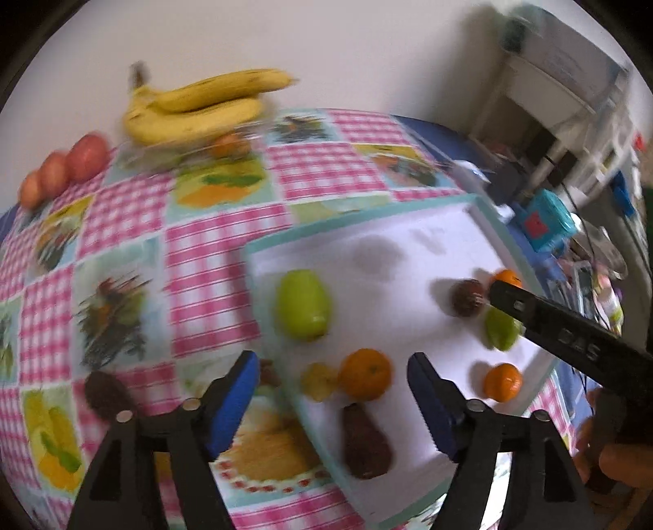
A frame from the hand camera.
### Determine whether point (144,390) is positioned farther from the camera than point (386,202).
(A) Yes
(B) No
B

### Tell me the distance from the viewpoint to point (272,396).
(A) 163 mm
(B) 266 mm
A

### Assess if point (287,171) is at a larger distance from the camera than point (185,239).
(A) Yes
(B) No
A

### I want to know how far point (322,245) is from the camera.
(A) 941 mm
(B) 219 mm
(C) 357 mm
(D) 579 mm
B

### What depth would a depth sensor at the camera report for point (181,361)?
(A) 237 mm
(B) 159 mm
B

